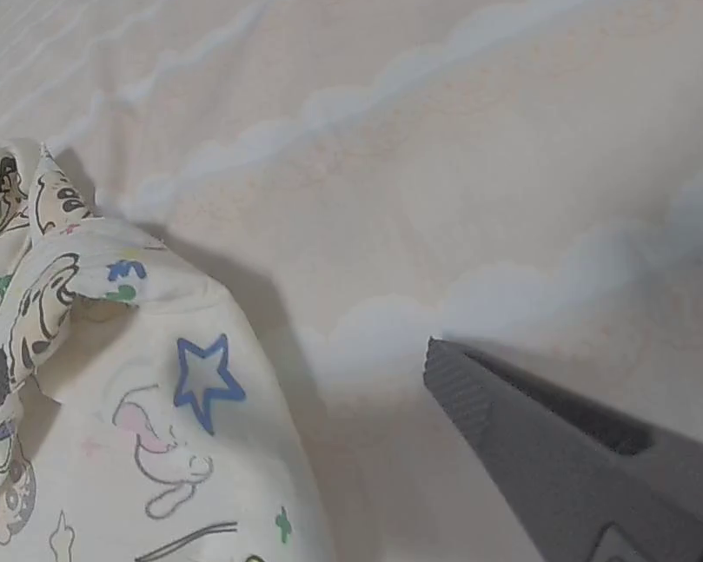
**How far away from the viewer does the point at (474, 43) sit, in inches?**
5 in.

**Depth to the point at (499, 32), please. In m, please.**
Estimated at 0.13 m.

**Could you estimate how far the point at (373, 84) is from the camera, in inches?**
About 6 in.

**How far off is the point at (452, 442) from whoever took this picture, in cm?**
About 11 cm from the camera.

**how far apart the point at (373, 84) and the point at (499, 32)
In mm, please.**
roughly 45 mm

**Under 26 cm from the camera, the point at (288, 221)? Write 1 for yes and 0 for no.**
1

